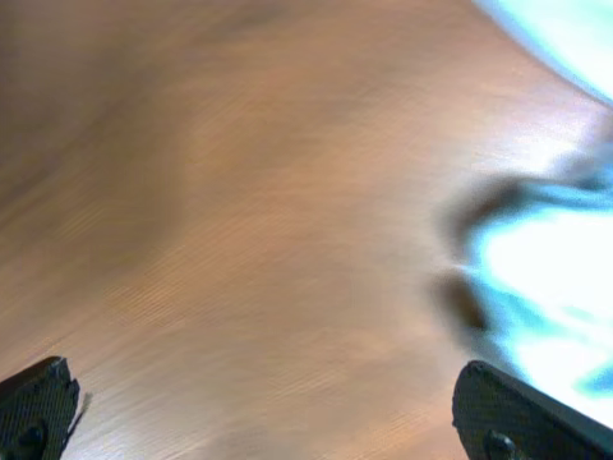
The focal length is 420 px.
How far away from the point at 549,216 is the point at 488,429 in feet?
0.565

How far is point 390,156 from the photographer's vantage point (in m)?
0.218

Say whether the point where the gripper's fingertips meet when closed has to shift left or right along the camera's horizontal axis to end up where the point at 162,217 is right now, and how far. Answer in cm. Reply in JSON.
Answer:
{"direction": "left", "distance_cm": 7.0}

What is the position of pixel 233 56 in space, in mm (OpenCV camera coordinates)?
(-37, -87, 205)

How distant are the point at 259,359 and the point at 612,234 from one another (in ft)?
0.655

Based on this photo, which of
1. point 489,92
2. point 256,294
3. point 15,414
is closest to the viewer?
point 15,414

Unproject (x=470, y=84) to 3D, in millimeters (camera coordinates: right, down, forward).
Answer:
(79, -71, 211)

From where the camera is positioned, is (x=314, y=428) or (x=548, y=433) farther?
(x=314, y=428)

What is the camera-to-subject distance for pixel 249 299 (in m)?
0.236

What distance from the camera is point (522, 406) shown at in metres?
0.076

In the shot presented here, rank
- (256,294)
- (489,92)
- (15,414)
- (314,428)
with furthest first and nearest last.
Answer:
(314,428)
(256,294)
(489,92)
(15,414)

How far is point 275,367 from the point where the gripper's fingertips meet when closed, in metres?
0.159

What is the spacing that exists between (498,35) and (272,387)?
22.3cm

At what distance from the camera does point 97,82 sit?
0.680ft

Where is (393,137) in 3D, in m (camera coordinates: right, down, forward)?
(0.044, -0.047, 0.216)

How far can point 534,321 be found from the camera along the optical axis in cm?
24.0

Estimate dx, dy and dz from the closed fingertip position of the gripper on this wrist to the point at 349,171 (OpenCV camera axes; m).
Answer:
(0.032, -0.065, 0.125)

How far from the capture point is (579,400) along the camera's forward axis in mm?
252

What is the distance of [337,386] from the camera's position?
249 millimetres

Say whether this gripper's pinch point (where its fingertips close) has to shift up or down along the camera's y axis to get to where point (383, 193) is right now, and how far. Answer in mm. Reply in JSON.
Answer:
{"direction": "up", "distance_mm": 54}

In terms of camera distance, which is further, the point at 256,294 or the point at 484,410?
the point at 256,294

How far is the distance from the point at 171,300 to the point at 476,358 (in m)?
0.178

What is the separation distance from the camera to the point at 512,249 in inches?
9.06

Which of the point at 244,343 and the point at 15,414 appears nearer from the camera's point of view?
the point at 15,414

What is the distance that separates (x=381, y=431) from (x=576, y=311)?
128 mm

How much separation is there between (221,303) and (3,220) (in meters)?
0.137

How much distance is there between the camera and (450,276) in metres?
0.233
